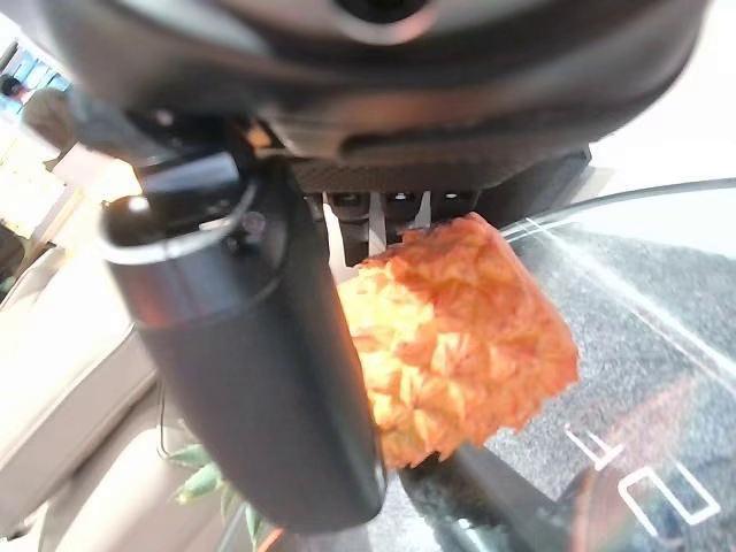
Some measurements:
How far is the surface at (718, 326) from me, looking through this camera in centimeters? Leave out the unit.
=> 12.5
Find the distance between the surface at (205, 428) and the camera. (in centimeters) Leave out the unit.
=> 6.2
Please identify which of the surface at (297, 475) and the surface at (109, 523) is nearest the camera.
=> surface at (297, 475)
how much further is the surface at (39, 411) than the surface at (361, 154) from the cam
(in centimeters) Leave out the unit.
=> 38.5
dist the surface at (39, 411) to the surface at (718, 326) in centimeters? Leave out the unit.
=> 64.6
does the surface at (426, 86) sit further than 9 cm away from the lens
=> No
